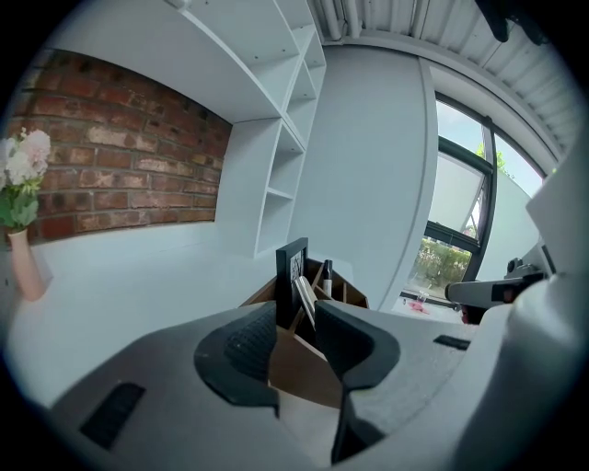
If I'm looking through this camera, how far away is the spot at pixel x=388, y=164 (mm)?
Roughly 771mm
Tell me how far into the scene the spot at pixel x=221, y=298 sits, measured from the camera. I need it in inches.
Roughly 10.1in
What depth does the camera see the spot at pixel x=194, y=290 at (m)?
Roughly 0.243m
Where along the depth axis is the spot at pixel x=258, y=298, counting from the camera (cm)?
Roughly 14.5cm
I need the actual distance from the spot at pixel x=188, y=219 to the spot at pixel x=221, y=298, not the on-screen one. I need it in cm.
Roughly 41.9cm
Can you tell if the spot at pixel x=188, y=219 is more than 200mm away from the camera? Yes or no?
Yes
